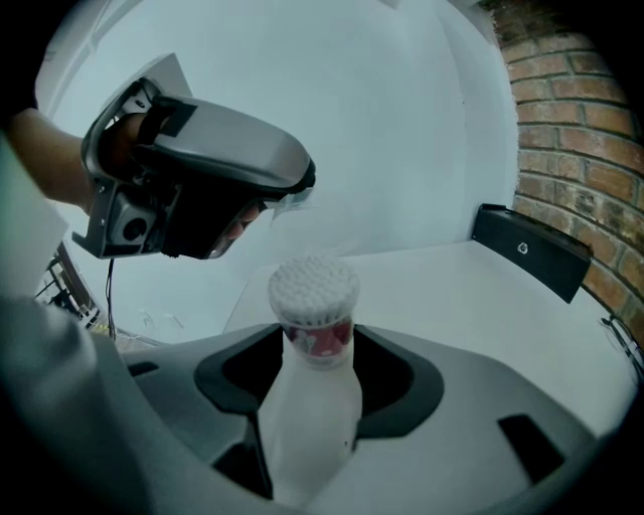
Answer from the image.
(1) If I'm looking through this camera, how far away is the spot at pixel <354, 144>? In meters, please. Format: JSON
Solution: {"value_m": 0.313}
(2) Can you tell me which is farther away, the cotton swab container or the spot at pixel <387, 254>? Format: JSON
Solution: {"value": "spot at pixel <387, 254>"}
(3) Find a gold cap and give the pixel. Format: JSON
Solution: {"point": null}
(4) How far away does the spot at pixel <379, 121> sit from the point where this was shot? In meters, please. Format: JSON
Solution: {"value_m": 0.285}
